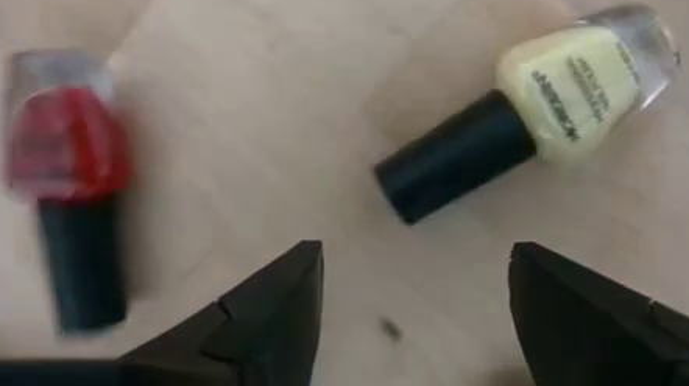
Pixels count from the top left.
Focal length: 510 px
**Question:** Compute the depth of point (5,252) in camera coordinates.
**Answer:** about 12.8 cm

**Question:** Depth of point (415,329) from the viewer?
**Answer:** about 11.9 cm

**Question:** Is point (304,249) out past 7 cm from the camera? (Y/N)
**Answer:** Y

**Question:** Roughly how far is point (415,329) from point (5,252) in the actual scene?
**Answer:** about 10.3 cm

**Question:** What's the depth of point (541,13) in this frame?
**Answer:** about 10.2 cm

